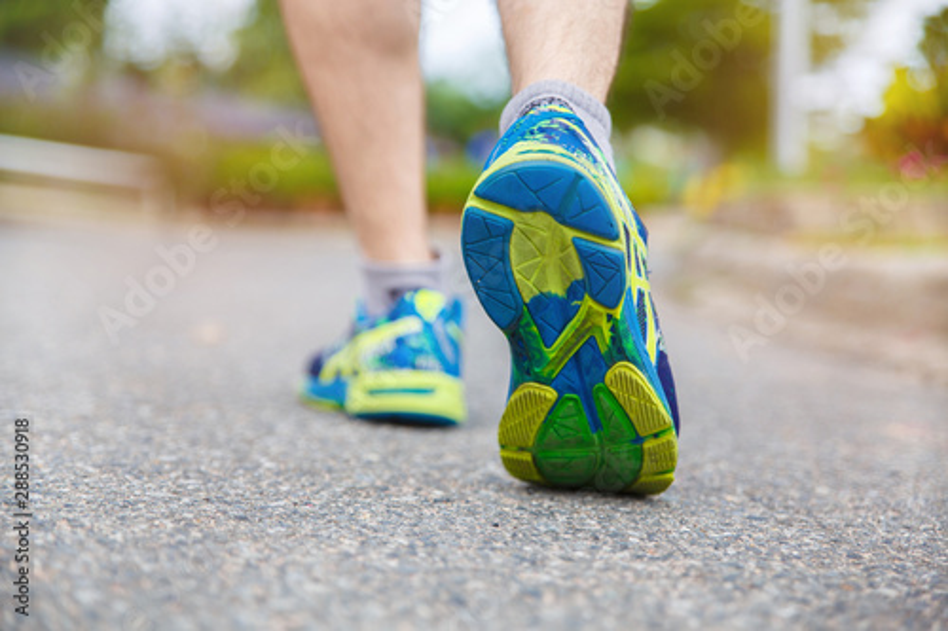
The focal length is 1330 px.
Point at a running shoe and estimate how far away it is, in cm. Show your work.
Position in the image: (571, 311)
Edge pixels: (529, 110), (609, 489)
Apparent size = √((609 − 529)² + (489 − 110)²) = 387 px
Physical size ≈ 25.0 cm
Depth = focal length × physical size / apparent size = 1330 × 25.0 / 387 = 85.9 cm
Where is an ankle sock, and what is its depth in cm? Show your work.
Position in the image: (571, 101)
Edge pixels: (514, 95), (611, 124)
Apparent size = √((611 − 514)² + (124 − 95)²) = 101 px
Physical size ≈ 6.7 cm
Depth = focal length × physical size / apparent size = 1330 × 6.7 / 101 = 88.2 cm
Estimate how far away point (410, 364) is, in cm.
111.3
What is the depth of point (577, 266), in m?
0.84
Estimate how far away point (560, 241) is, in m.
0.84
